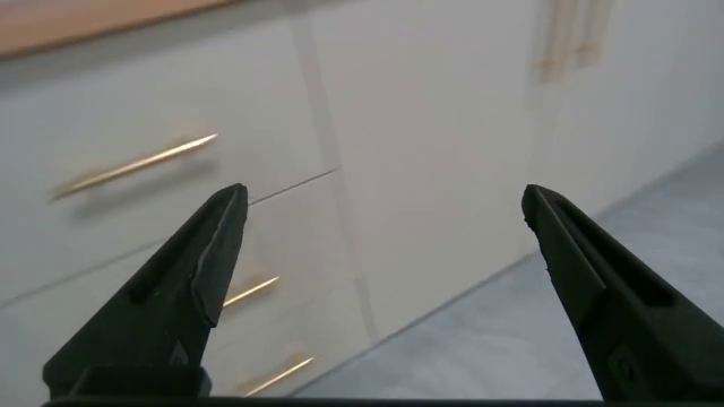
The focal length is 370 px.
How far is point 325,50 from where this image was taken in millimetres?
447

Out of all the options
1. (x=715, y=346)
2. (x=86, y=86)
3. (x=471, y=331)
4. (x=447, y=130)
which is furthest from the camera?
(x=471, y=331)

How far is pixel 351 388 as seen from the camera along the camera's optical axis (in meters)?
0.841

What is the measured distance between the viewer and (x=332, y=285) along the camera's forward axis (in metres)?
0.669

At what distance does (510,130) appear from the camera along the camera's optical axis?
690mm

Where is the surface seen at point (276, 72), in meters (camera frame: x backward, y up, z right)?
(-0.432, 0.150, -0.098)

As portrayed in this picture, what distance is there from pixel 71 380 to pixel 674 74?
119.7 cm

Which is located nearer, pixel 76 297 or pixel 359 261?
pixel 76 297

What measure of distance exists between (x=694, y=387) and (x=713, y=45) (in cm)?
123.8

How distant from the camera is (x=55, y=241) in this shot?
15.68 inches

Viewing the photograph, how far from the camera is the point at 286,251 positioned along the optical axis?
22.61 inches

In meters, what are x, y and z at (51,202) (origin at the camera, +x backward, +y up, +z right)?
(-0.378, -0.003, -0.319)

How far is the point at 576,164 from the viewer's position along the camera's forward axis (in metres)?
0.871

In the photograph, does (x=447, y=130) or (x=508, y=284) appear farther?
(x=508, y=284)

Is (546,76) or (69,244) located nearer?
(69,244)

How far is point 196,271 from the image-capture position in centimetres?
8.6

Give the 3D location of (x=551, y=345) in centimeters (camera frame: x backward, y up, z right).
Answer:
(-85.7, -34.0, 44.8)

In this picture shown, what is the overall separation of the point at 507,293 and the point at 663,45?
2.171ft

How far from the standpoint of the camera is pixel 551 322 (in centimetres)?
89.6

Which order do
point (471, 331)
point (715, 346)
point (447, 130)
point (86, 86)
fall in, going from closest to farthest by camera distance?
point (715, 346)
point (86, 86)
point (447, 130)
point (471, 331)

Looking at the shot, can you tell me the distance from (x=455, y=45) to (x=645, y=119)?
704mm

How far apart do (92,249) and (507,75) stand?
642mm

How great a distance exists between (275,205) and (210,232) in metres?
0.432
